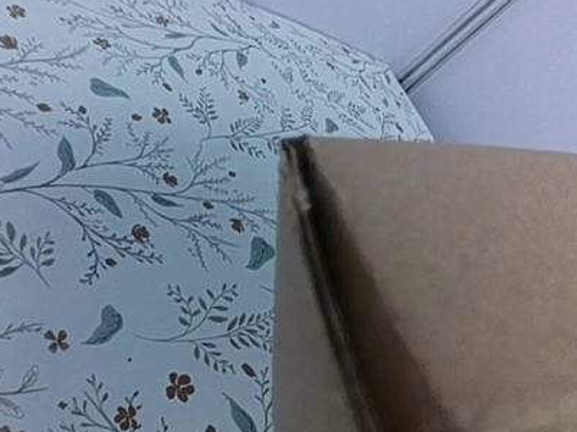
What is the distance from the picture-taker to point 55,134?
27.8cm

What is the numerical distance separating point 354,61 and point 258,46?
0.733ft

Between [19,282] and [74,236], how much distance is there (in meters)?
0.044

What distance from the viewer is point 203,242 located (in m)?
0.310

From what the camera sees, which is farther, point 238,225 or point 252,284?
point 238,225

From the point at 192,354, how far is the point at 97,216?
0.095 metres

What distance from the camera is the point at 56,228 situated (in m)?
0.245

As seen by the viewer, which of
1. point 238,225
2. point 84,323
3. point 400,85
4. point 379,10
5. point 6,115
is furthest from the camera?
point 400,85

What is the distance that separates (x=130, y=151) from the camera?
31.2 centimetres

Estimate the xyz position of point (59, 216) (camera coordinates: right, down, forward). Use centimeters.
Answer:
(-12.6, -0.1, 25.0)

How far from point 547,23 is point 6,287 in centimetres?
78.8

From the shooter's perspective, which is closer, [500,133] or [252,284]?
[252,284]

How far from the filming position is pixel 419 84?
829 mm

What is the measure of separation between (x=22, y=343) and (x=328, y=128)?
38.4 cm

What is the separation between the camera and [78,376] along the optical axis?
20.9 cm

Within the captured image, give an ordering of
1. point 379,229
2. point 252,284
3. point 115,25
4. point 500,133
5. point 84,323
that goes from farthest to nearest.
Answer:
point 500,133
point 115,25
point 252,284
point 84,323
point 379,229

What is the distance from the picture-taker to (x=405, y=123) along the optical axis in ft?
2.230

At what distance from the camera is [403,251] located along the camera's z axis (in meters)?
0.057

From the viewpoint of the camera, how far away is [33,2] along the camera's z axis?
32.7 centimetres

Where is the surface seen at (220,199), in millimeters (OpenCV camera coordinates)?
(-48, -12, 344)

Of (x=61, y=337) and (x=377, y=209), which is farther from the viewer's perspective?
(x=61, y=337)

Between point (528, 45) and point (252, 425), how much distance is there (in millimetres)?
709

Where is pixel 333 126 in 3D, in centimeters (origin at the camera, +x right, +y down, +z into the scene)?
(4.8, -9.7, 52.3)
